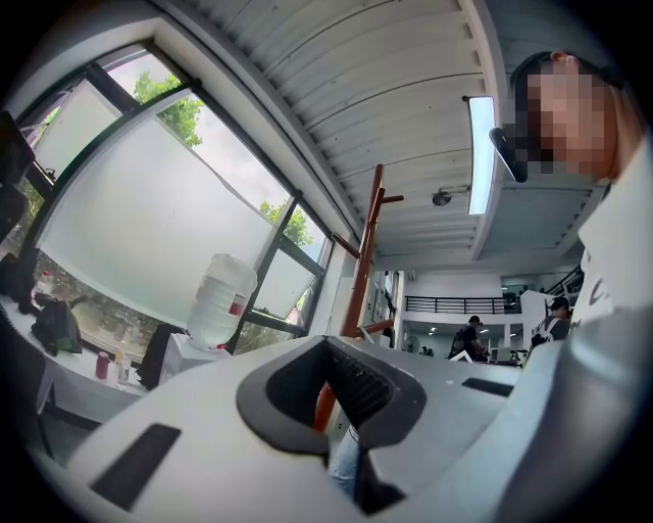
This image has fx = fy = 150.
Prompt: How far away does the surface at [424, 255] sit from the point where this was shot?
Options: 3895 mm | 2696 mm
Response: 2696 mm

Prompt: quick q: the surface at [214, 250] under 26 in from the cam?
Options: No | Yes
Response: No

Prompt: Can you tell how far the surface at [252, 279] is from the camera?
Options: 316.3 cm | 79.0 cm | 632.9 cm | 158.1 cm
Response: 79.0 cm

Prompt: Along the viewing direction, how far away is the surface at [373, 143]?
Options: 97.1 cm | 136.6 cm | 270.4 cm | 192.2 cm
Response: 136.6 cm

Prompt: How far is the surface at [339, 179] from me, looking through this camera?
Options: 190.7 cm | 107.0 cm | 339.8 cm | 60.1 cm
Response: 190.7 cm

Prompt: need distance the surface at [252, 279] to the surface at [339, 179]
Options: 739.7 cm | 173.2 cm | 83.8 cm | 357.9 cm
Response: 173.2 cm

